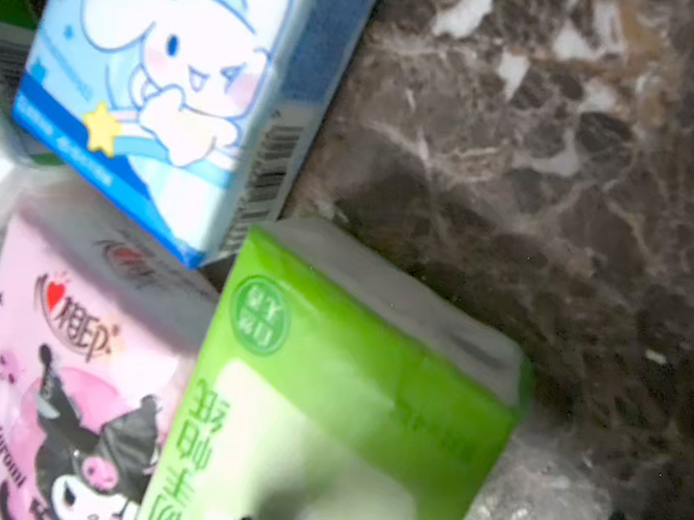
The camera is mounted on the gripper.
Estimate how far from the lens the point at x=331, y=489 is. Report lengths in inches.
Its depth is about 3.5 in.
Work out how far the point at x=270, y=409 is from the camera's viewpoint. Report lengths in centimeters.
9.3 cm or so.
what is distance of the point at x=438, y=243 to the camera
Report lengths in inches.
4.4 in.
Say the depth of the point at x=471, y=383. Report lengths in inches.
3.2 in.
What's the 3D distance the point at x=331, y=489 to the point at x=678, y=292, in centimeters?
I get 6.4 cm.
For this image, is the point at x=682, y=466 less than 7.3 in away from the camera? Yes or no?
Yes
